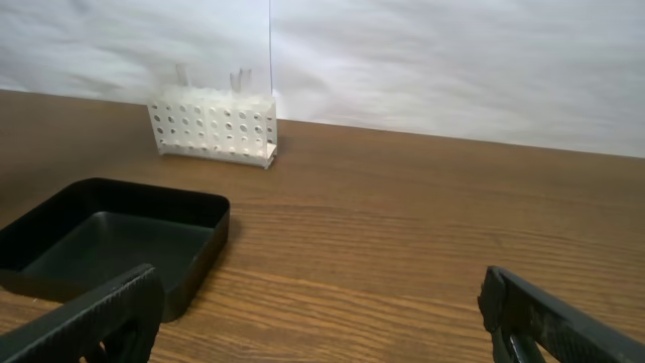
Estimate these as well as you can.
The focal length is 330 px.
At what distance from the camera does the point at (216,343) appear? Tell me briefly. The camera is 0.262 metres from the point at (216,343).
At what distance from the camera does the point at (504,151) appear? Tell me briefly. The camera is 0.582 metres from the point at (504,151).
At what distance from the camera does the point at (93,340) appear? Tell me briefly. The camera is 0.071 metres from the point at (93,340).
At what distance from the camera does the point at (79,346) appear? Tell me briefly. The camera is 0.068 metres from the point at (79,346).
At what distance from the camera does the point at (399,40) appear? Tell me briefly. The camera is 0.549 metres from the point at (399,40).
